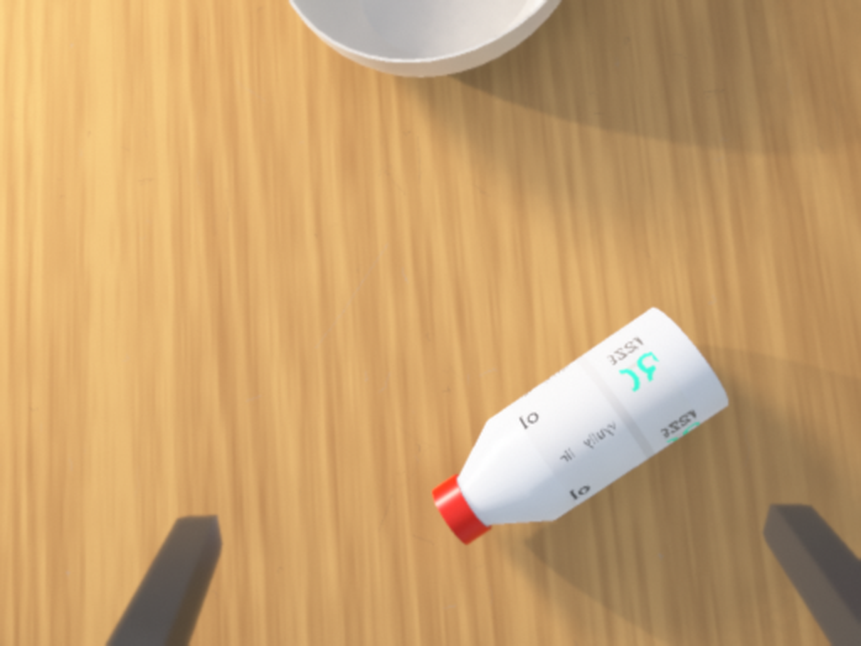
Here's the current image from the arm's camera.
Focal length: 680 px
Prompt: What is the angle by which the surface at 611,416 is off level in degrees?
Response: 5

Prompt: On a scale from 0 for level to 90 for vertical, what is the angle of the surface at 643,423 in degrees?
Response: 26

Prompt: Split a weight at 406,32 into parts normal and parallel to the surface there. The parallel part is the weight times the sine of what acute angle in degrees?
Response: 0

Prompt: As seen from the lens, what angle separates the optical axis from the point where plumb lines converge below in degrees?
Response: 14

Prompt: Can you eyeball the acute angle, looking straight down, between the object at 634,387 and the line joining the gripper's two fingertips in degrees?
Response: 33

